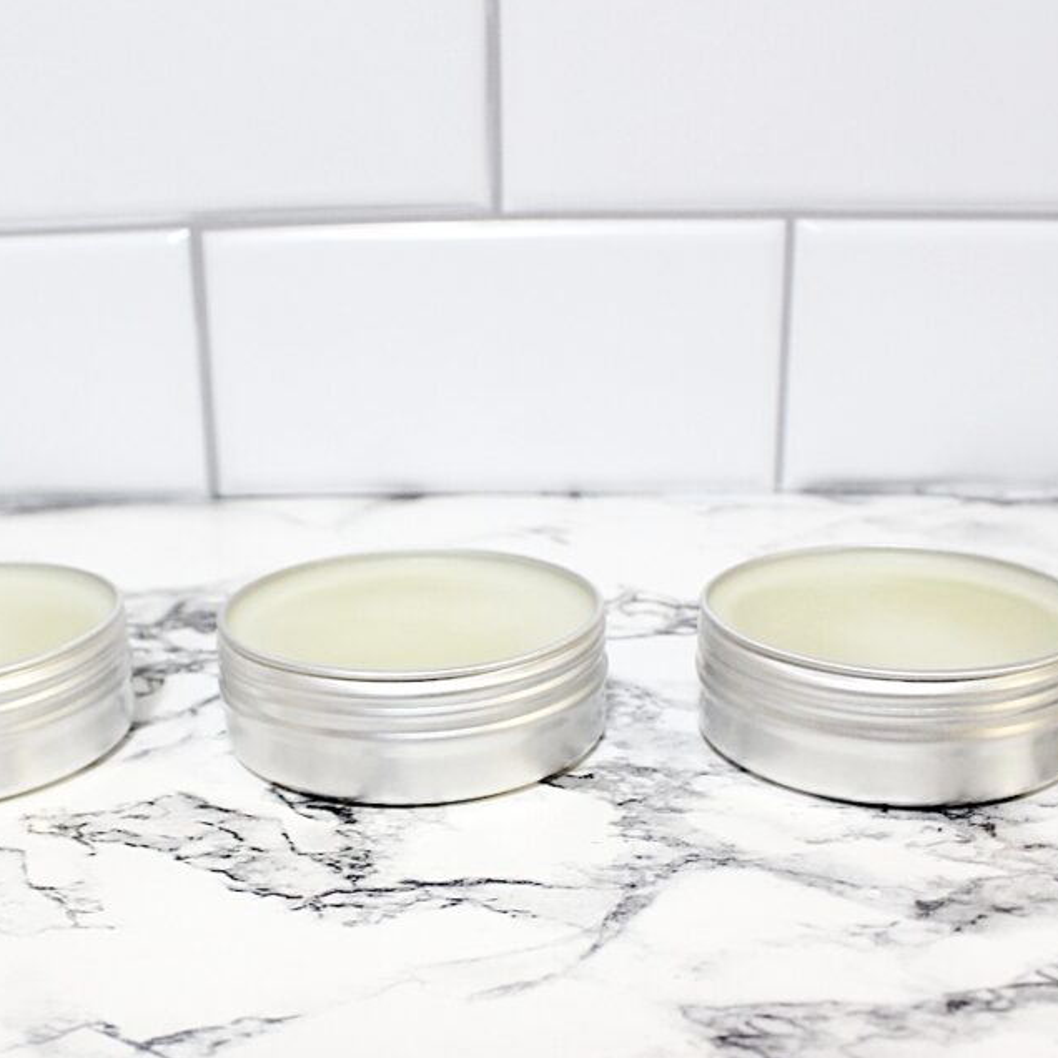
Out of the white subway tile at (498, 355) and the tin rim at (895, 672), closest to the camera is the tin rim.
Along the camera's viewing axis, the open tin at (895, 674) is 0.410 m out.
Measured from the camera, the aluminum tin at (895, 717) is 0.416 m away.
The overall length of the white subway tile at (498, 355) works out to 0.140 m.
